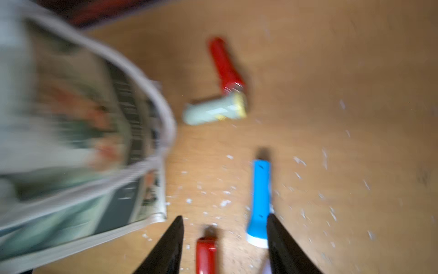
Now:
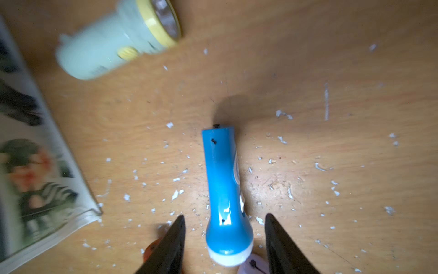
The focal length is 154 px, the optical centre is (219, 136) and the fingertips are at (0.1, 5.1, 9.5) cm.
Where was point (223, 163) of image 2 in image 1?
[264, 181]
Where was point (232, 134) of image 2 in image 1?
[270, 165]
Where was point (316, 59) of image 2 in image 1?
[317, 134]
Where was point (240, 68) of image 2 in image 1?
[275, 132]
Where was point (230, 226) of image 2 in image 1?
[264, 221]
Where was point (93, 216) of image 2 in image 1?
[161, 218]
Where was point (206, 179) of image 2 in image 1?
[248, 193]
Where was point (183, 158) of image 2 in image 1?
[234, 178]
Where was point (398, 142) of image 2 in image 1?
[370, 188]
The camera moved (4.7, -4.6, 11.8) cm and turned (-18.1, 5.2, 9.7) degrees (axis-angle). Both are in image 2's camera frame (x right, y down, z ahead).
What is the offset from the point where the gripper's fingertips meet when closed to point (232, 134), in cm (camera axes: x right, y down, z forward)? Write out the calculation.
Same point in image 1: (270, 165)
Lens distortion: small
Corrected for the turn = (270, 165) rotated by (18.1, -5.2, -9.7) degrees = (255, 108)
Parallax in y = 108 - 134 = -26 px
Pixels from centre = 108 - 136 = -28 px
Depth = (focal length * move down - pixels from centre * move ahead) / parallax = (154 * (-4.6) - (-28) * 11.8) / (-26) = (-708.4 - (-330.4)) / (-26) = -378 / (-26) = 14.5 cm
Right of the camera = (x - centre x) * depth / focal length = (232 - 219) * 14.5 / 154 = 1.2 cm
Down from the camera = (y - centre y) * depth / focal length = (134 - 136) * 14.5 / 154 = -0.2 cm
From the fingertips = (right, down, depth) - fingertips = (1.2, -0.2, 14.5) - (0.1, 5.1, 9.5) = (1.1, -5.3, 5.0) cm
Is that point where the fingertips would close? no
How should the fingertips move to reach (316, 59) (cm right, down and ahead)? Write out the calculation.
Same point in image 1: (317, 134)
Lens distortion: small
Corrected for the turn = (317, 134) rotated by (18.1, -5.2, -9.7) degrees = (299, 69)
Parallax in x = 299 - 316 = -17 px
Pixels from centre = 299 - 219 = 80 px
Depth = (focal length * move right - pixels from centre * move ahead) / parallax = (154 * 4.7 - 80 * 11.8) / (-17) = (723.8 - 944) / (-17) = -220.2 / (-17) = 13.0 cm
Right of the camera: about 8.3 cm
Down from the camera: about -6.0 cm
From the fingertips = (right, down, depth) - fingertips = (8.3, -6.0, 13.0) - (0.1, 5.1, 9.5) = (8.2, -11.1, 3.5) cm
Is that point where the fingertips would close? no
